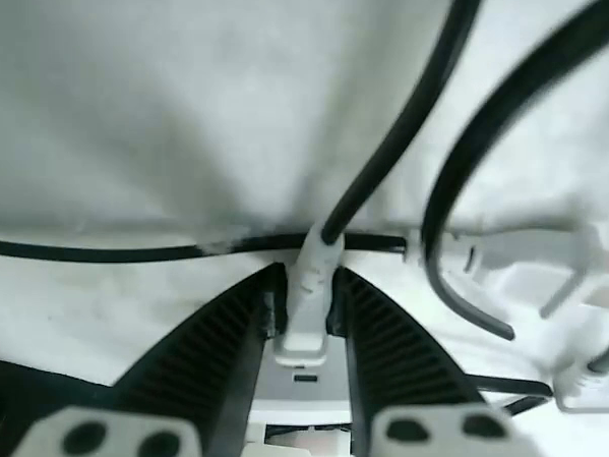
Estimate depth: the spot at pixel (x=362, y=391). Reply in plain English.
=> In this image, the depth of the spot at pixel (x=362, y=391) is roughly 0.087 m.
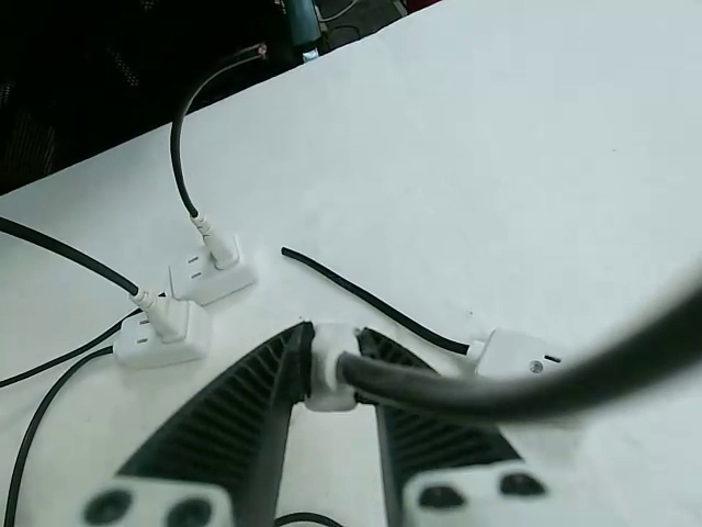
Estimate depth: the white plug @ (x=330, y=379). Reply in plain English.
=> In this image, the depth of the white plug @ (x=330, y=379) is roughly 0.123 m.
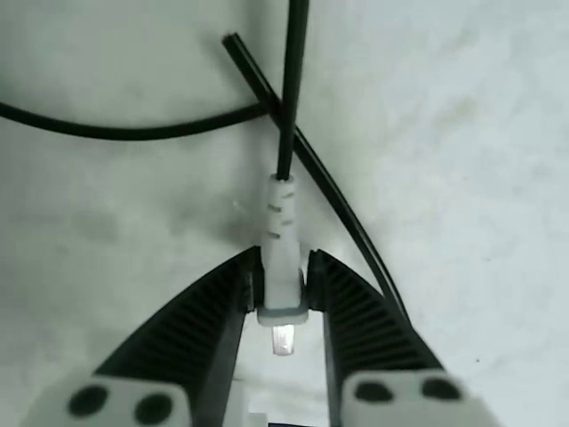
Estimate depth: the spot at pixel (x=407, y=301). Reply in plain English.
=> In this image, the depth of the spot at pixel (x=407, y=301) is roughly 0.131 m.
